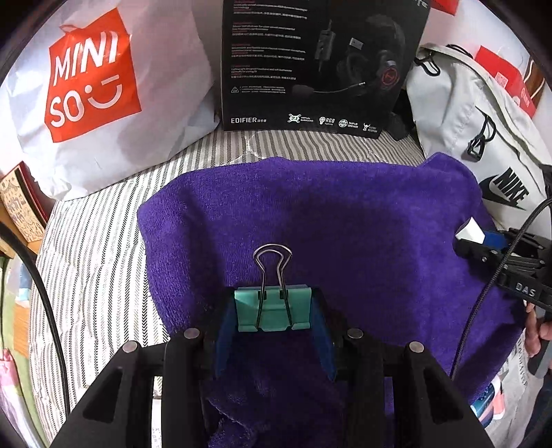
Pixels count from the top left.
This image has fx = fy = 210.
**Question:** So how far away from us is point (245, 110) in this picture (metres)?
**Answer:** Close to 0.198 m.

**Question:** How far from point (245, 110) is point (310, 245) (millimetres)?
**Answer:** About 162 mm.

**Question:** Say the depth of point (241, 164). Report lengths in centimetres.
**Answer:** Maybe 13.9 cm.

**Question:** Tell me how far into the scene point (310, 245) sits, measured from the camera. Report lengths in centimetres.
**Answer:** Maybe 14.8 cm.

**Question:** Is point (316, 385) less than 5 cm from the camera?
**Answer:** No

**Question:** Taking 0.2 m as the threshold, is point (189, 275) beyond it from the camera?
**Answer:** No

